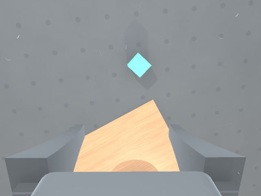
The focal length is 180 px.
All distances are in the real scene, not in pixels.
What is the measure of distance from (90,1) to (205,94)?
269mm

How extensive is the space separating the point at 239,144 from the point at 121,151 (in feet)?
0.844

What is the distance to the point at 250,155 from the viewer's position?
0.409 metres

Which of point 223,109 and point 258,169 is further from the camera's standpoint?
point 258,169

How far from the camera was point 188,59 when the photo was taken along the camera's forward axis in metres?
0.337

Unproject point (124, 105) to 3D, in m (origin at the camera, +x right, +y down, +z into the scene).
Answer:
(-0.012, 0.015, 0.358)

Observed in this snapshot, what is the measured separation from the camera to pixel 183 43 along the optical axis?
1.076 feet

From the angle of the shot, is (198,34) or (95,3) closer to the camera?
(95,3)

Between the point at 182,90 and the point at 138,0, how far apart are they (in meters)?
0.177

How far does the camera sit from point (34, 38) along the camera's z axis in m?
0.313

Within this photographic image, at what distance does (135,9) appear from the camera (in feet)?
1.008

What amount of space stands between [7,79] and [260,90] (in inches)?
18.91

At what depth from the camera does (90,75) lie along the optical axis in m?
0.336

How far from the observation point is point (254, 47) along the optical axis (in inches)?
13.27

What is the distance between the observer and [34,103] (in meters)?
0.347

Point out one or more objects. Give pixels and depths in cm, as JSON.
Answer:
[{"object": "block", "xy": [139, 65], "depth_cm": 30.7}]

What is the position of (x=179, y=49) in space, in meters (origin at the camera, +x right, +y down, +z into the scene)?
(0.088, -0.087, 0.331)

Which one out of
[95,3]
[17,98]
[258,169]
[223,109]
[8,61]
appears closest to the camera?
[95,3]
